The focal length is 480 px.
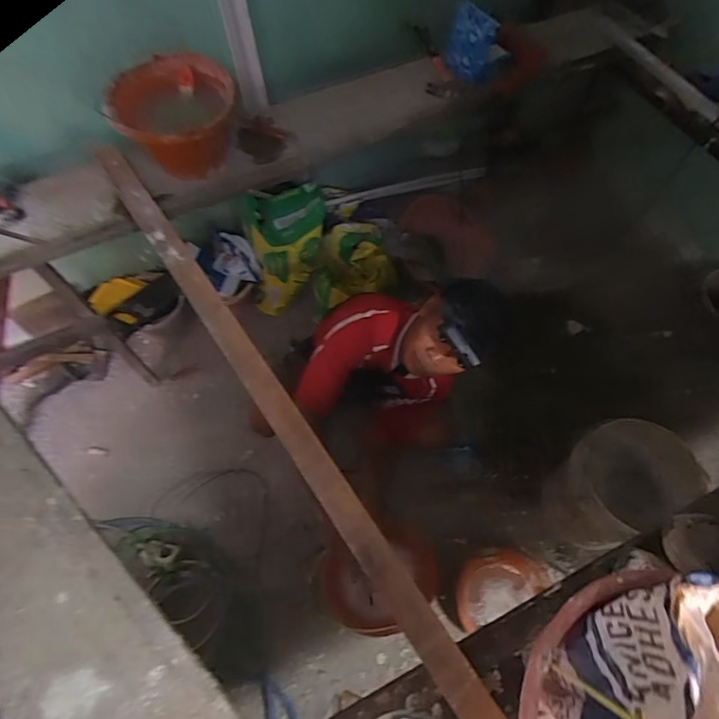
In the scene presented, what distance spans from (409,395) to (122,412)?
1064 mm

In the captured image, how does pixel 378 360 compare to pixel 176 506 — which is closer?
pixel 378 360

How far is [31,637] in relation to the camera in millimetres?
673

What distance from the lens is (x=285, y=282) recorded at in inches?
67.94

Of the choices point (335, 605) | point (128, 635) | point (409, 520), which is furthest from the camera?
point (409, 520)

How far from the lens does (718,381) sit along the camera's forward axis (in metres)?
1.726

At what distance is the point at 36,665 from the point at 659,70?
1.812 metres

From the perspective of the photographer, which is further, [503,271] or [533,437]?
[503,271]

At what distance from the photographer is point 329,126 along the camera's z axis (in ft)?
3.986

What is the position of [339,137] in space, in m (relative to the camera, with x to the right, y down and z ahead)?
(-0.052, -0.587, 1.253)

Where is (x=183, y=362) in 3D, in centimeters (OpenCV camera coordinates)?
(-66.9, 1.3, 182.5)

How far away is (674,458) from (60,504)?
134.7cm

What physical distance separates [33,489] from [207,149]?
719 mm

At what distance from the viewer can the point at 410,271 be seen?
1819 mm

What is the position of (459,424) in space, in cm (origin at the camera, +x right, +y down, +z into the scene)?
(32.1, 20.8, 152.5)

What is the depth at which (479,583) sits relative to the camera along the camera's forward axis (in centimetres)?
135.5

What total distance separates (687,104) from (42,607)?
72.02 inches

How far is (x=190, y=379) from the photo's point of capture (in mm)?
1728

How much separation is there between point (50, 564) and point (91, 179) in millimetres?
787

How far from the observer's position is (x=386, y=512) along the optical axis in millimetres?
1402

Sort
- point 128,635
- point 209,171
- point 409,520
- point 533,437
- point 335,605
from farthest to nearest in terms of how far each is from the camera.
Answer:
1. point 533,437
2. point 409,520
3. point 335,605
4. point 209,171
5. point 128,635

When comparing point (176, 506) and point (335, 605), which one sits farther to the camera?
point (176, 506)

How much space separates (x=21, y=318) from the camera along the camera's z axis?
1.638 m
